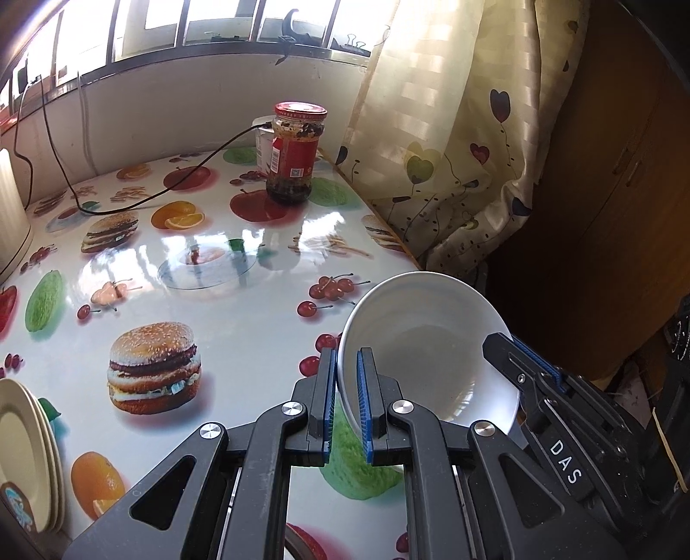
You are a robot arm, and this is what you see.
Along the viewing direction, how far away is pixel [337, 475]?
Approx. 0.159 meters.

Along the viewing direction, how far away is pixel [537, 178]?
Approx. 0.623 meters.

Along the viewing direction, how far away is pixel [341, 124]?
Approx. 0.506 meters.

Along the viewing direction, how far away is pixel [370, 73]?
Approx. 0.359 meters.

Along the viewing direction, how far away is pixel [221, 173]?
Approx. 0.377 meters.

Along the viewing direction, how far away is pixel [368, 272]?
Approx. 0.298 meters.

